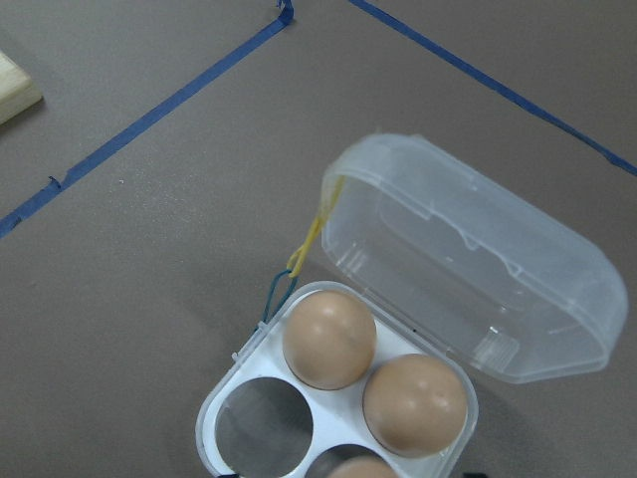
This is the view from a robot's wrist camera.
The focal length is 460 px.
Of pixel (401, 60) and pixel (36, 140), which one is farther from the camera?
pixel (401, 60)
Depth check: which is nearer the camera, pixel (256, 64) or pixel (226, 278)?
pixel (226, 278)
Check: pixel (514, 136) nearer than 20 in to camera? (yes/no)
yes
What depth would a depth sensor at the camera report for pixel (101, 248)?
around 11.1 in
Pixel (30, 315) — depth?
around 10.3 in
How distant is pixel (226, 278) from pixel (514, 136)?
around 9.3 in
